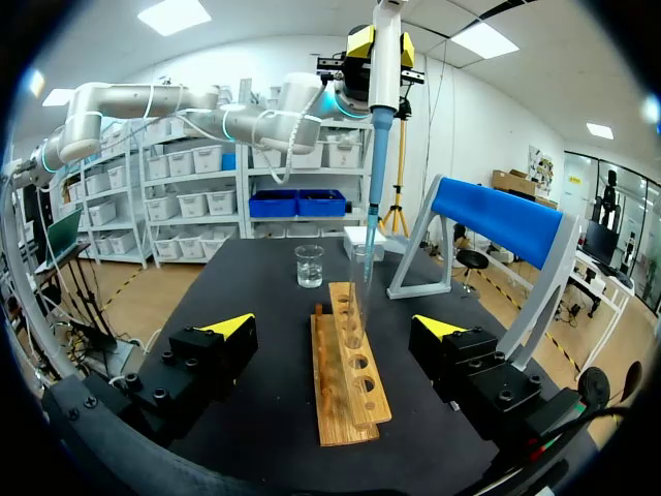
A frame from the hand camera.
measured depth of the spot at <474, 268>: 1.51 meters
the tube at <364, 280> distance from lens: 0.20 meters
depth reading for the spot at <172, 188>: 2.01 meters
camera-to-spot at <178, 143> distance: 1.82 meters
camera-to-spot at <203, 90> distance: 0.43 meters
the spot at <245, 162> observed depth: 1.67 meters
camera depth of the spot at <415, 182>: 2.46 meters
